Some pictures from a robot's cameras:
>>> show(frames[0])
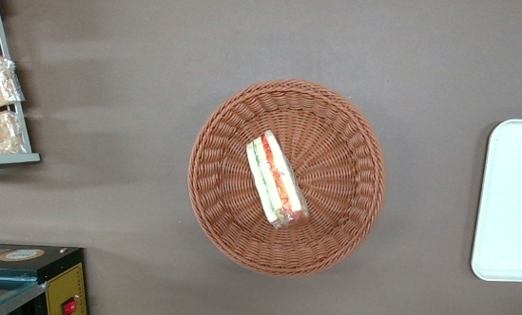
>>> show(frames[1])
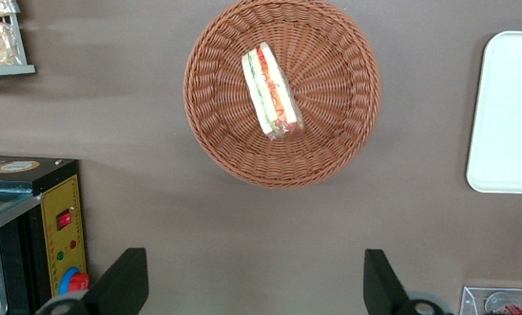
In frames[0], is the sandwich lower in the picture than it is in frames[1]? yes
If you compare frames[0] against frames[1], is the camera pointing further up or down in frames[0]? up
